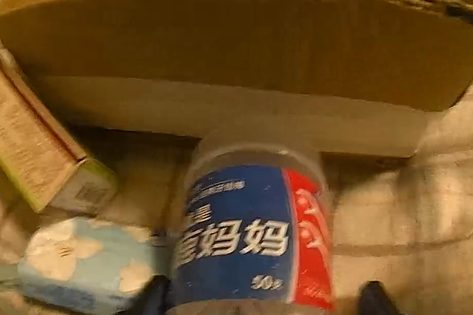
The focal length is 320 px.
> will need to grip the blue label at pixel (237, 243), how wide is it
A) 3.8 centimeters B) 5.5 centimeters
A) 3.8 centimeters
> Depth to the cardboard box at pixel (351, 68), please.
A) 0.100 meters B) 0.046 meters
A) 0.100 meters
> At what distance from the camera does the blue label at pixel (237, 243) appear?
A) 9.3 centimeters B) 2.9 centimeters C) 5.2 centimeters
A) 9.3 centimeters
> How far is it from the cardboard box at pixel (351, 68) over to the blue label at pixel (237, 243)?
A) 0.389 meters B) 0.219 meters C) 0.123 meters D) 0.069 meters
D) 0.069 meters
